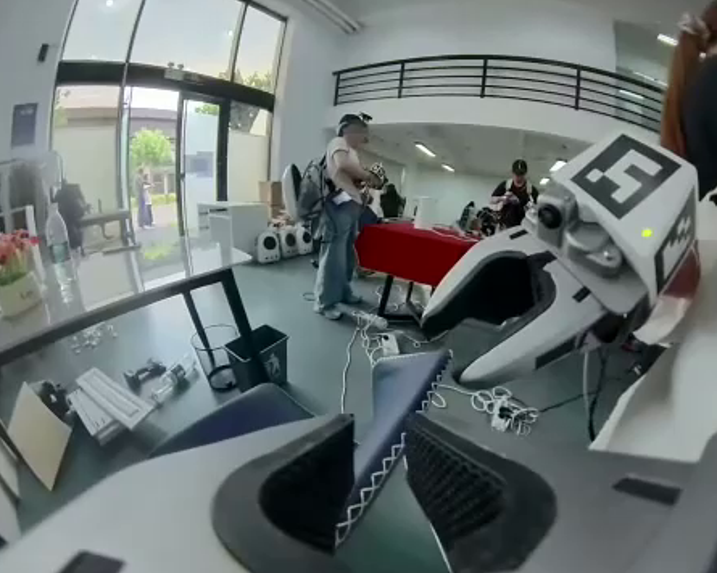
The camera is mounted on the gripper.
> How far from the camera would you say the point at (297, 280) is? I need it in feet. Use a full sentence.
In camera coordinates, the point at (297, 280) has a depth of 8.9 ft.
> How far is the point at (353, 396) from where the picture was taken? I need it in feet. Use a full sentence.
The estimated depth of the point at (353, 396) from the camera is 3.9 ft.
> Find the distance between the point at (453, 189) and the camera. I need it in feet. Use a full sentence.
The camera is separated from the point at (453, 189) by 20.4 ft.
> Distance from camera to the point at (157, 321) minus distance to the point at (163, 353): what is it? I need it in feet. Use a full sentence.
The difference in camera distance, the point at (157, 321) minus the point at (163, 353), is 1.1 ft.
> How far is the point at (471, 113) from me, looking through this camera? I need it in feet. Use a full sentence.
The camera's distance to the point at (471, 113) comes out to 10.8 ft.
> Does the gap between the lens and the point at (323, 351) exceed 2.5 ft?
yes
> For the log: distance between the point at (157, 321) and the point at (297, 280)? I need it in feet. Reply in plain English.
Straight-line distance, the point at (157, 321) to the point at (297, 280): 4.7 ft.
